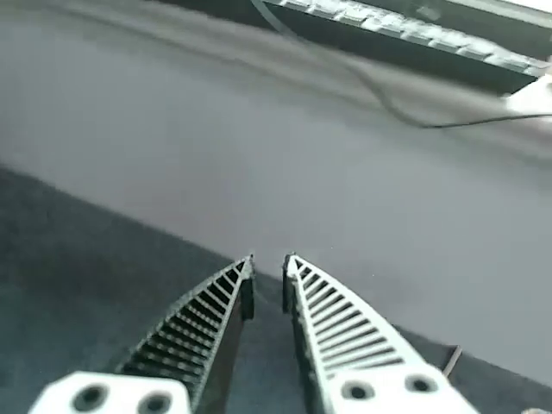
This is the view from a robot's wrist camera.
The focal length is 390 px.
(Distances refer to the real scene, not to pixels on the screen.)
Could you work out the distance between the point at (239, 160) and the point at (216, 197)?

Estimated: 56 millimetres.

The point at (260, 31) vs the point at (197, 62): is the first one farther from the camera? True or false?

False

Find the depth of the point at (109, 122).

Maybe 397 millimetres.

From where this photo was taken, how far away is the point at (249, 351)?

It's about 366 millimetres away.

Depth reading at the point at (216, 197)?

409 millimetres from the camera.

